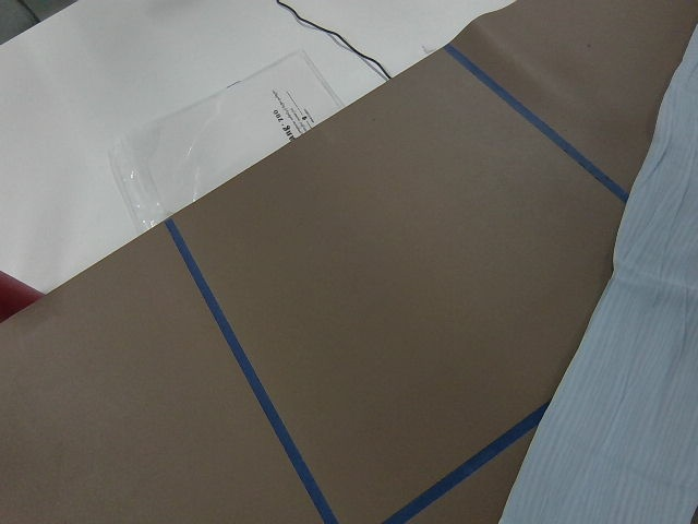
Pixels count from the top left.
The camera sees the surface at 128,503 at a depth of 46.0 cm.
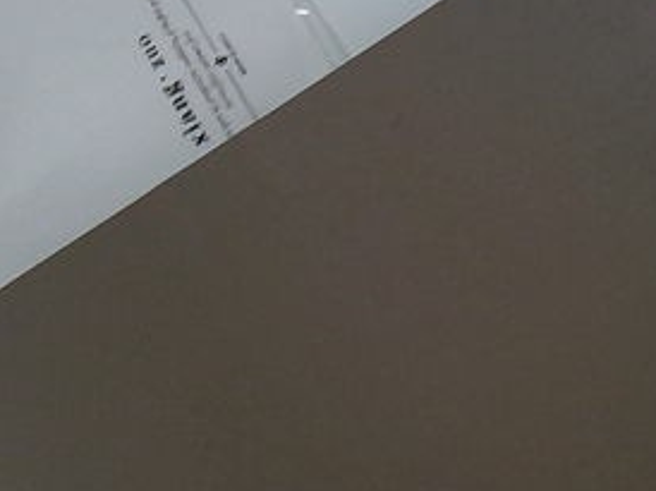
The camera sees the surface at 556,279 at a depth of 43.6 cm.
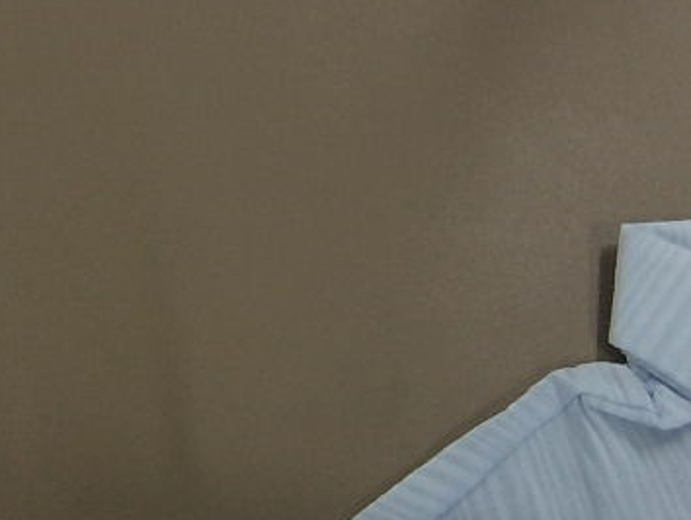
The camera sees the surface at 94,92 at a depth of 28.5 cm.
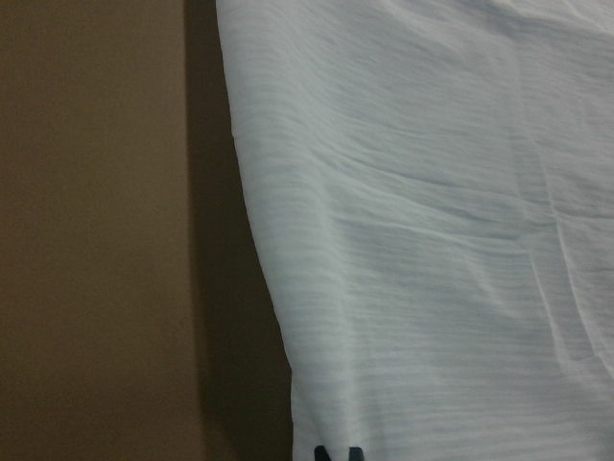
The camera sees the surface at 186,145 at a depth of 18.7 cm.
